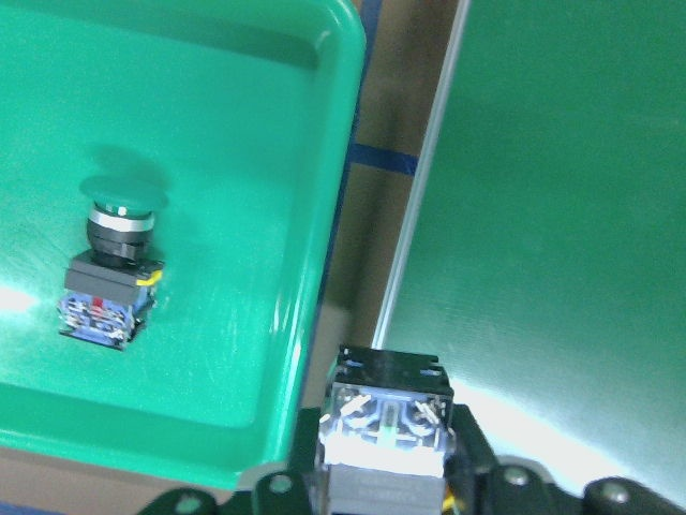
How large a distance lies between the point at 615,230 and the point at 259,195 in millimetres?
164

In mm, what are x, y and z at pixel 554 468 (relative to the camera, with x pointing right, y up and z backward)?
(88, -91, -211)

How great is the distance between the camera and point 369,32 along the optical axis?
0.246 m

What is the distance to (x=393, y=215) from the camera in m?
0.262

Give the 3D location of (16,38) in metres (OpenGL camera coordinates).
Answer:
(-0.163, 0.106, -0.241)

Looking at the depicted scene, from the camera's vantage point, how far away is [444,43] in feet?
0.810

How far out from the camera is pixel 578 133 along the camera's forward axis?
188 mm

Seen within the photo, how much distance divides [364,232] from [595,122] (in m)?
0.120

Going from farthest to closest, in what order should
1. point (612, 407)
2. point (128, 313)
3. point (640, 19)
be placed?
point (128, 313) → point (612, 407) → point (640, 19)

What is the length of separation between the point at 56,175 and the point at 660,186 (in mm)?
279

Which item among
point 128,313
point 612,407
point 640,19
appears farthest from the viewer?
point 128,313

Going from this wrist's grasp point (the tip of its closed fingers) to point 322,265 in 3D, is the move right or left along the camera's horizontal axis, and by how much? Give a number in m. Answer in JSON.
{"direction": "left", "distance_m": 0.024}

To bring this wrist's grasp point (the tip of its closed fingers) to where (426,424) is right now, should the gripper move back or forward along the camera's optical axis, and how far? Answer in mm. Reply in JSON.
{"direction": "back", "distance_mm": 21}

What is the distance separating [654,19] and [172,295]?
0.249 m

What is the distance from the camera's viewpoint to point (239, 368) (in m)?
0.272

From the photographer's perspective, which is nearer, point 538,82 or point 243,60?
point 538,82

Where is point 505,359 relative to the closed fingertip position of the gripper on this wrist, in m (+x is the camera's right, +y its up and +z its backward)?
(0.053, 0.017, -0.044)

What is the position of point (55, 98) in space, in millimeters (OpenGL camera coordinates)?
(-147, 78, -246)

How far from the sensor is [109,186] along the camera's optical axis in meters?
0.232

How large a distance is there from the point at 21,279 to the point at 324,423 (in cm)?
21.2

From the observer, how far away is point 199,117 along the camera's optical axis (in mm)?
248

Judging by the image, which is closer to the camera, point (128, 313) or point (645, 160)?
point (645, 160)

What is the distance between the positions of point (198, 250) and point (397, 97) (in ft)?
0.426

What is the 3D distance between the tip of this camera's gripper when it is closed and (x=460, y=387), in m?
0.058

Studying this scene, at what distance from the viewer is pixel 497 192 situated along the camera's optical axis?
0.630ft

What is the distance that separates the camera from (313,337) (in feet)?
0.896

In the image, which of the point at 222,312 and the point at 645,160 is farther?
the point at 222,312
